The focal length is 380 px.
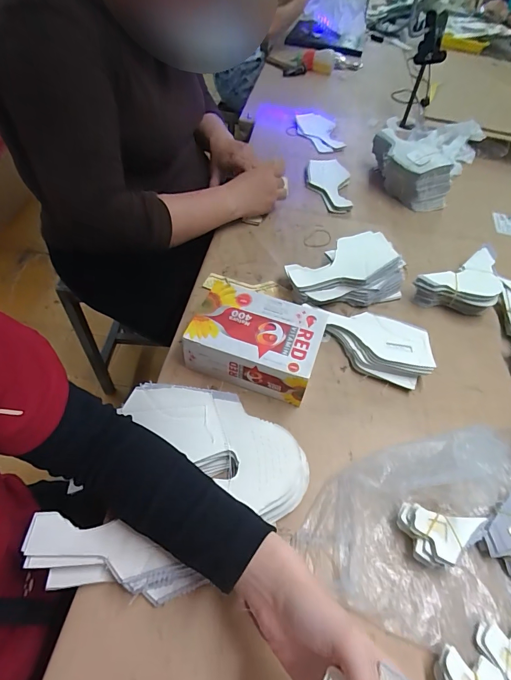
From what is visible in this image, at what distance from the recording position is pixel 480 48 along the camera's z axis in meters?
1.372

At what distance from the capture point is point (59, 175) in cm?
57.1

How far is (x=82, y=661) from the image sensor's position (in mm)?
310

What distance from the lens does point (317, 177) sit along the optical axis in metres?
0.775

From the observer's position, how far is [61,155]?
547 mm

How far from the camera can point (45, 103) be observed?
19.95 inches

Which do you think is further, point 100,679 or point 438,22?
point 438,22

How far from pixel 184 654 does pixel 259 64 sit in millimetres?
1504

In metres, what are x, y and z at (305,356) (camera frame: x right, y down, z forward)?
(0.058, 0.019, 0.439)

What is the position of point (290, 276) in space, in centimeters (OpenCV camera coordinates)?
(5.2, -9.5, 55.8)

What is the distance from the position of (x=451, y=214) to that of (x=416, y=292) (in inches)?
10.02

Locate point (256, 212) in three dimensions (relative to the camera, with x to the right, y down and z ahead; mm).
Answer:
(2, -221, 651)

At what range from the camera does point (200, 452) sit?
0.401 meters

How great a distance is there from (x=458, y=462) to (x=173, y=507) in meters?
0.257

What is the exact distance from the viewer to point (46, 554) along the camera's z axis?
1.115ft

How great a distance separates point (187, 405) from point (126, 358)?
96.3 cm

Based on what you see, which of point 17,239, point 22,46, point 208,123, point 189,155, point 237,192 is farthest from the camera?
point 17,239

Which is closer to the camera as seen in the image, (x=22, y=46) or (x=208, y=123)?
(x=22, y=46)

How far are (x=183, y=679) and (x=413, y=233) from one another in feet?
2.346

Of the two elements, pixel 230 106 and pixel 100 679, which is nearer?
pixel 100 679

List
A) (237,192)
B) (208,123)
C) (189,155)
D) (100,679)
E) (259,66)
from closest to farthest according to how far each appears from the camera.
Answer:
(100,679)
(237,192)
(189,155)
(208,123)
(259,66)

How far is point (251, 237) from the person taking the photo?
0.662 metres

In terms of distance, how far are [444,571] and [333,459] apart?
0.147m
